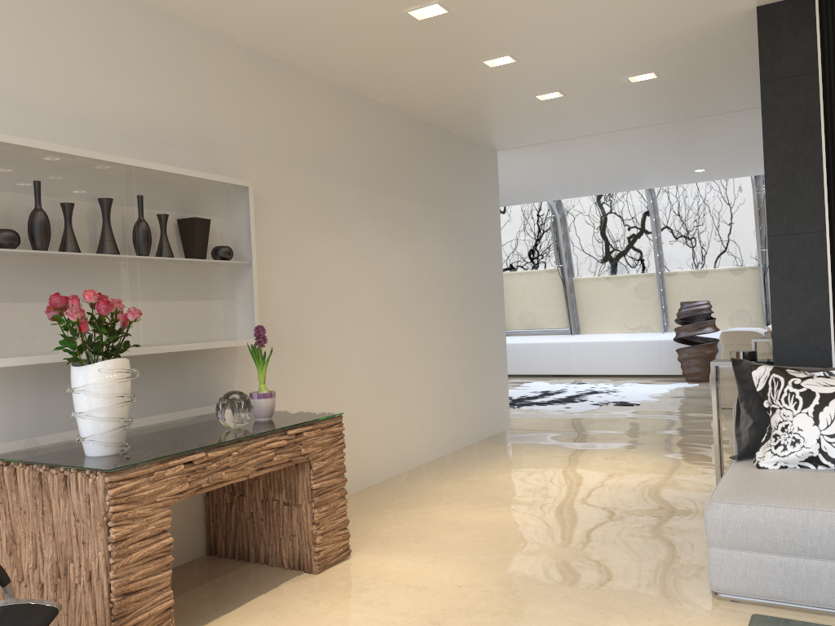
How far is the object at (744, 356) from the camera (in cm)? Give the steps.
Edges: (730, 356), (757, 356)
True span ≈ 16.2 cm
Span in the image = 757 - 730 = 27 px
Focal length ≈ 720 px
Depth = focal length * true span / span in the image = 720 * 16.2 / 27 = 432.0 cm
